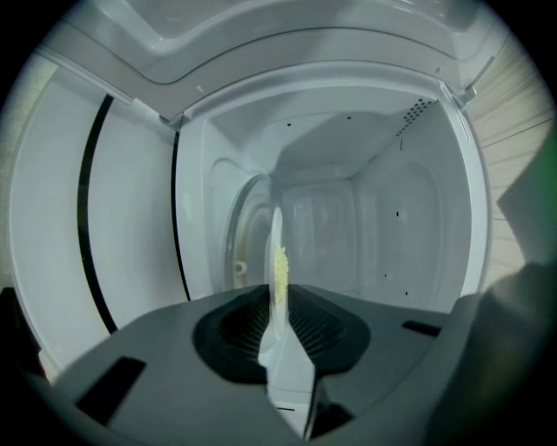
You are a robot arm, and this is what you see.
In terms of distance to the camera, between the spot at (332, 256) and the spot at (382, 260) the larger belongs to the spot at (332, 256).
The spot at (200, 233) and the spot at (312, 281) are 29 centimetres apart.
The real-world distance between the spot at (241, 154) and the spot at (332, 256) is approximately 27 centimetres.
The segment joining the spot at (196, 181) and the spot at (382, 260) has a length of 27 centimetres.
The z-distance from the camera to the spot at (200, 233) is 7 centimetres.
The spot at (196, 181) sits 7 centimetres from the camera.
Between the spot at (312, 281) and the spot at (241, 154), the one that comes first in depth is the spot at (241, 154).
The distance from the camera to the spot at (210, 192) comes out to 8 centimetres.
